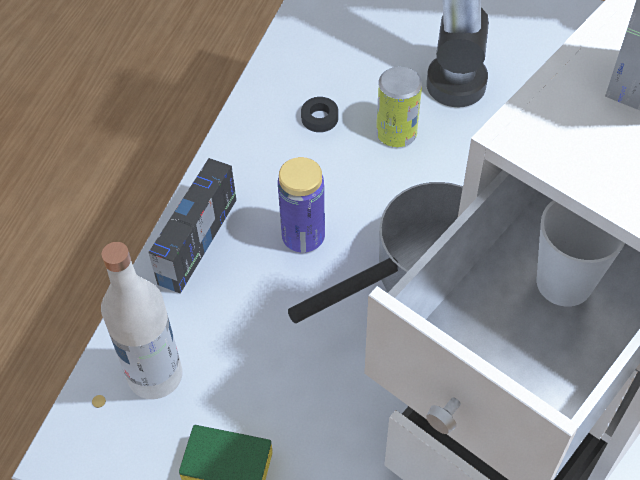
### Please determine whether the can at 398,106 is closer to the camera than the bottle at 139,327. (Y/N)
N

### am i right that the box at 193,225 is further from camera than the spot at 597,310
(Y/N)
Y

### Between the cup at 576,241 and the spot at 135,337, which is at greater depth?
the spot at 135,337

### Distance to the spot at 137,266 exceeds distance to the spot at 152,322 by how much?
0.27 meters

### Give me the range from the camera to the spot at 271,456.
1.31 meters

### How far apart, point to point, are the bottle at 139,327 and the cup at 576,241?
0.52 meters

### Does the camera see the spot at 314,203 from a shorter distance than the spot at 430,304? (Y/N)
N

